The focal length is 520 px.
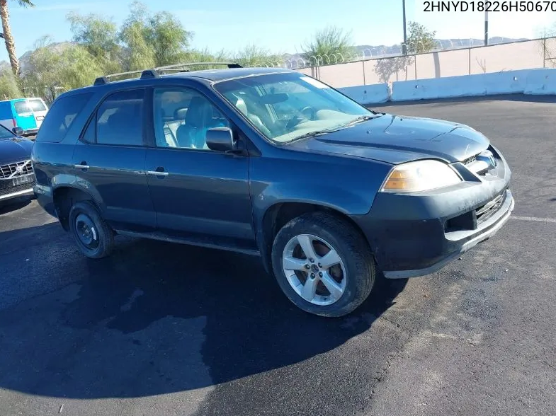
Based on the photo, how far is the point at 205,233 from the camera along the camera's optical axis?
4438mm

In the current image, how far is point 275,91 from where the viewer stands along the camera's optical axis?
4.63 metres

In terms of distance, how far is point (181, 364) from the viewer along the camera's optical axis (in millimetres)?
3504

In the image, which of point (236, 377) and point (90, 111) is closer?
point (236, 377)

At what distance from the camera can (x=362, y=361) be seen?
129 inches

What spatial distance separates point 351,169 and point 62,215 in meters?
3.89

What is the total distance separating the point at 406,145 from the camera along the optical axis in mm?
3676

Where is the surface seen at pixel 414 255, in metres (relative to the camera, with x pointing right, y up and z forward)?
(0.90, -0.31, 3.38)

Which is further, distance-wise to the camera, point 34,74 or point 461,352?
point 34,74

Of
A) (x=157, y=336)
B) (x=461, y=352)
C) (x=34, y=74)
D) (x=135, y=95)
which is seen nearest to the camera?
(x=461, y=352)

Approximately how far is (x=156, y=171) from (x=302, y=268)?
165cm

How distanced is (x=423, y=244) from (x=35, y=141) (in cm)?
468

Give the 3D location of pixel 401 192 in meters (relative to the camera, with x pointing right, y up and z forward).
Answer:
(0.79, 0.10, 3.32)

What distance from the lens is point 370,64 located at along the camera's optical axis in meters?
29.4

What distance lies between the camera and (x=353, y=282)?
357cm

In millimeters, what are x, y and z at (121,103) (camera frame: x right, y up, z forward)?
(-1516, 1012, 5001)

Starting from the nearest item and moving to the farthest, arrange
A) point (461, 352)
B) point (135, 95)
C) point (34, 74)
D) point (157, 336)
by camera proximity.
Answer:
point (461, 352) < point (157, 336) < point (135, 95) < point (34, 74)

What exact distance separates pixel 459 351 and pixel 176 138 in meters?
2.84

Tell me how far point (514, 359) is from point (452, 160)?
4.45 feet

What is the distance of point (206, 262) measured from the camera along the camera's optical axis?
5.30 meters

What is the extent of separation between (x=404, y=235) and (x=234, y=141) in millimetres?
1497

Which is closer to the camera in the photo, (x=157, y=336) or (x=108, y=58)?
(x=157, y=336)

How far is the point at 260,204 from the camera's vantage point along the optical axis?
390 cm
